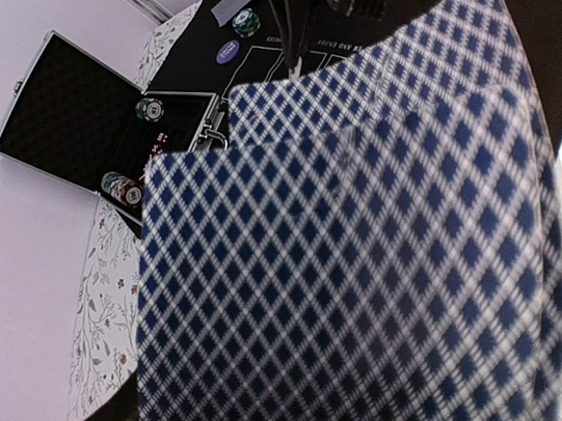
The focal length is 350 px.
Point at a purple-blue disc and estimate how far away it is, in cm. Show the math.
Position in the image: (230, 50)
Endpoints: (218, 63), (238, 42)
Size in pixels = √((238 - 218)² + (63 - 42)²) = 29 px
True size ≈ 4.7 cm
Distance = focal length × true size / size in pixels = 350 × 4.7 / 29 = 56.7 cm
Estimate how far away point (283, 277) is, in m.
0.054
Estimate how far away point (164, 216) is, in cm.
6.1
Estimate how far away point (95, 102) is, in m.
0.535
